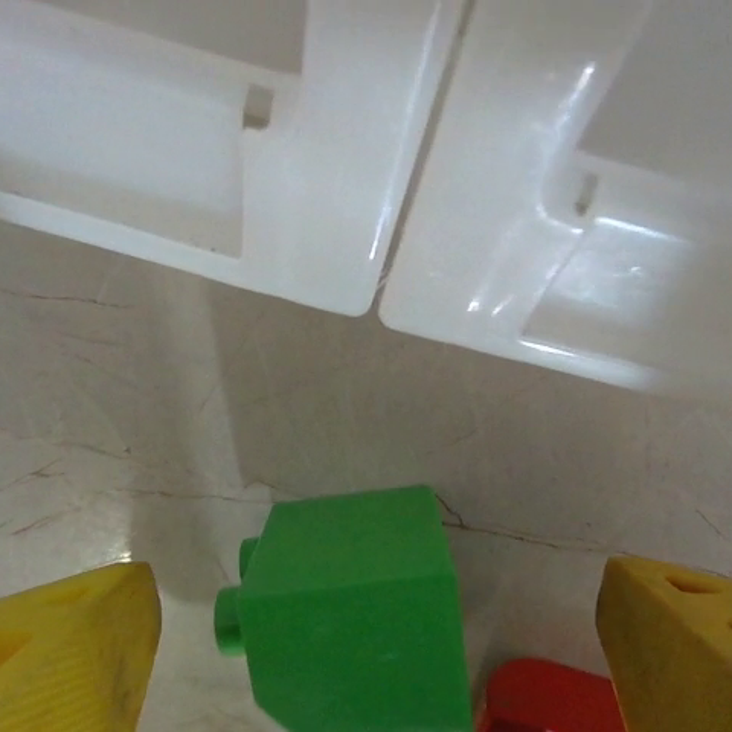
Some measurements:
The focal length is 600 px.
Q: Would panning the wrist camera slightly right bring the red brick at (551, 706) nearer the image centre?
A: yes
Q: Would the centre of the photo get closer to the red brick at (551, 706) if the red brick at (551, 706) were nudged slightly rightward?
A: no
